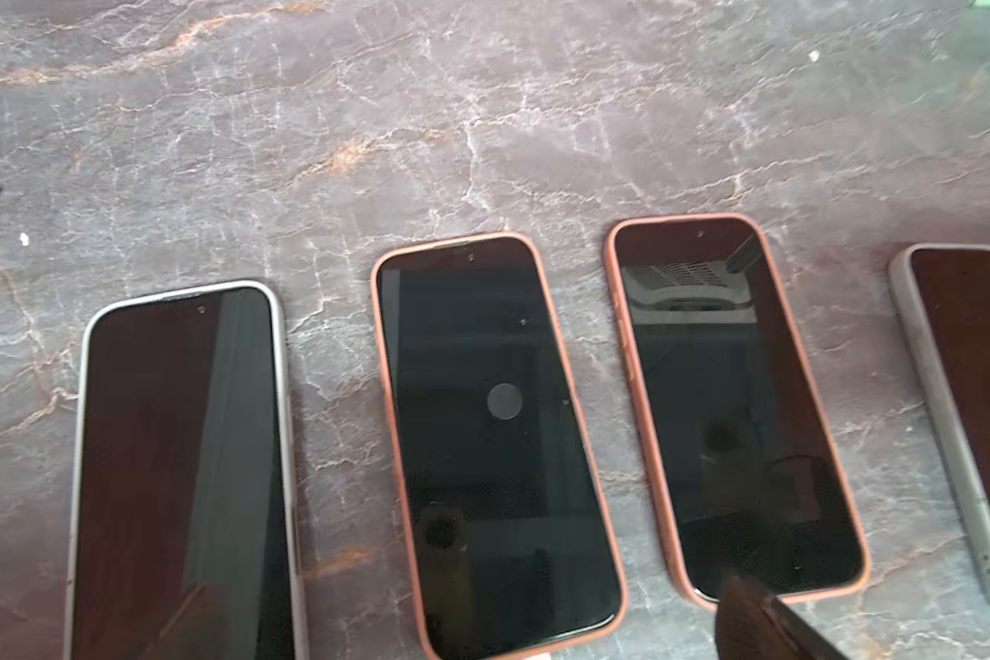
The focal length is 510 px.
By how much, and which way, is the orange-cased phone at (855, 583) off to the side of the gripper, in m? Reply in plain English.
The sideways correction needed to align the end effector with the orange-cased phone at (855, 583) is 0.141 m to the right.
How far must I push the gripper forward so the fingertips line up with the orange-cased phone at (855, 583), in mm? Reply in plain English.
Looking down the gripper's axis, the fingertips are behind the orange-cased phone at (855, 583) by 64 mm.
